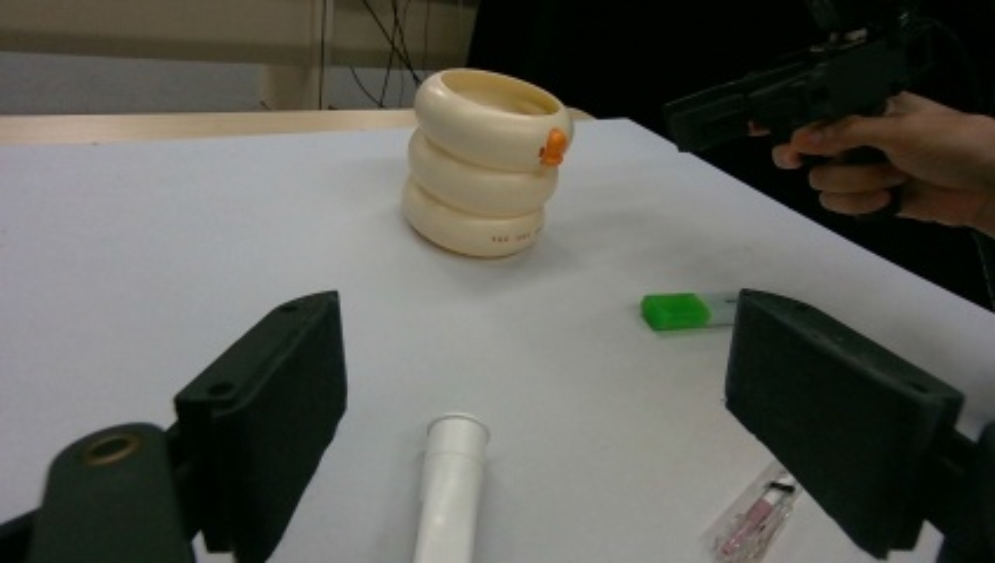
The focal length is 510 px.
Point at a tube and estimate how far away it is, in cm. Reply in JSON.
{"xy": [451, 491], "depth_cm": 18.2}
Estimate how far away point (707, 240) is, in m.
0.454
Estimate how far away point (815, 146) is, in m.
0.304
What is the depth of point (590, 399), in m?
0.265
